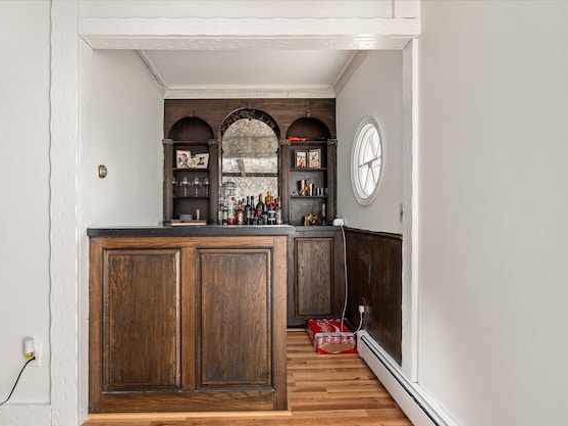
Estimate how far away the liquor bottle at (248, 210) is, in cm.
432.4
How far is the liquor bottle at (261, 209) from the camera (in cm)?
429.3
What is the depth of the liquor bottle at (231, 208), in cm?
439.1
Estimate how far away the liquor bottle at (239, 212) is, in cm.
430.5
